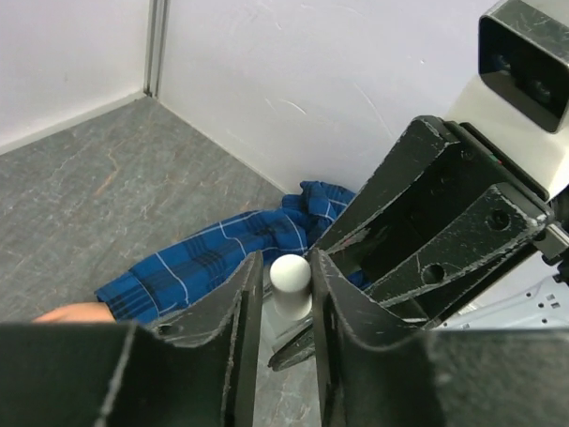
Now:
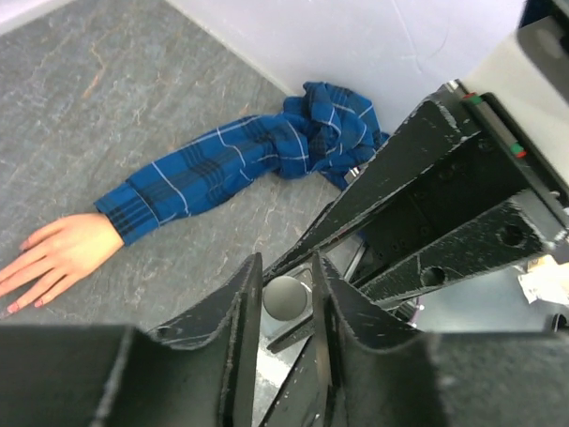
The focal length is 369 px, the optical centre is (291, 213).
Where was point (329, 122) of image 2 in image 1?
[326, 215]
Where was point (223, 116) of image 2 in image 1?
[225, 212]
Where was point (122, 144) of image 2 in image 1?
[127, 236]
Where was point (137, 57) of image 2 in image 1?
[148, 161]
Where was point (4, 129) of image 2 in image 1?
[17, 222]
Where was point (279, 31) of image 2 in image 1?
[277, 139]
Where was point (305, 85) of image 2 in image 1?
[301, 184]
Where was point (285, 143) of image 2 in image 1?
[284, 235]
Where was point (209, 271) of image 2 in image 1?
hidden
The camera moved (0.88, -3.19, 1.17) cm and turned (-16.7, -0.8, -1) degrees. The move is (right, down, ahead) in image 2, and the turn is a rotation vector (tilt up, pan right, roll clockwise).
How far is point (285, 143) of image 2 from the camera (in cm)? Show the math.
Same point in image 1: (284, 235)
Lens distortion: small
Corrected for the turn = (284, 235) rotated by (16.7, 0.8, 1) degrees = (290, 126)
Disparity in y = 126 - 143 = -17 px
Pixels from centre = 126 - 213 = -87 px
Depth = (focal length · move down - pixels from centre · move ahead) / disparity = (369 · (-3.19) - (-87) · 1.17) / (-17) = (-1177.11 - (-101.79)) / (-17) = -1075.32 / (-17) = 63.3 cm
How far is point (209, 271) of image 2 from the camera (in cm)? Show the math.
Same point in image 1: hidden, so can't triangulate
Depth by eye ≈ 57.0 cm
